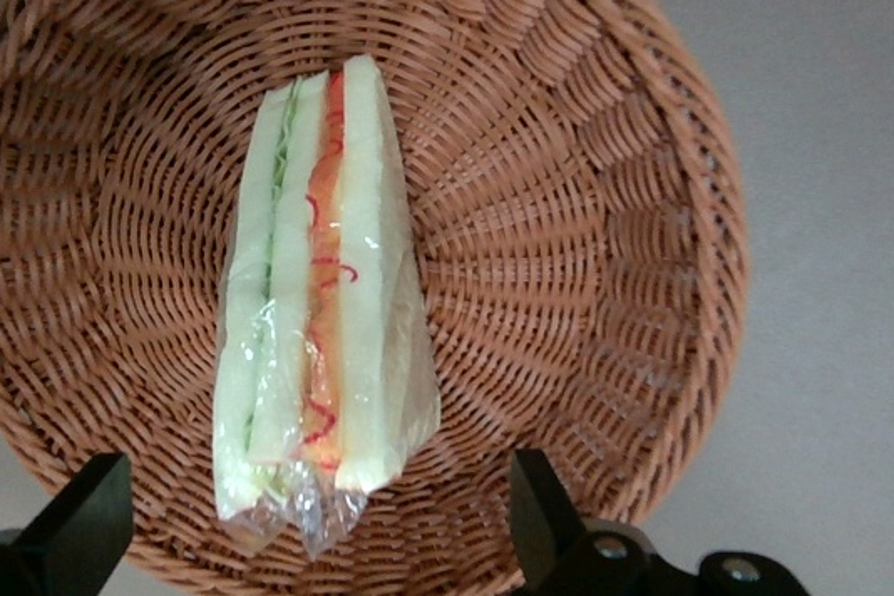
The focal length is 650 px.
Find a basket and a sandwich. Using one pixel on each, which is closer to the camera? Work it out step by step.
Basket: at (590, 181), depth ≈ 25.5 cm
Sandwich: at (322, 315), depth ≈ 18.3 cm
Compare the depths: 18.3 < 25.5
Closer to the camera: sandwich
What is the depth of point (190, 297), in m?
0.282
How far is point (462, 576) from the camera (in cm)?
26.6
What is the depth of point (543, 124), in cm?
25.0
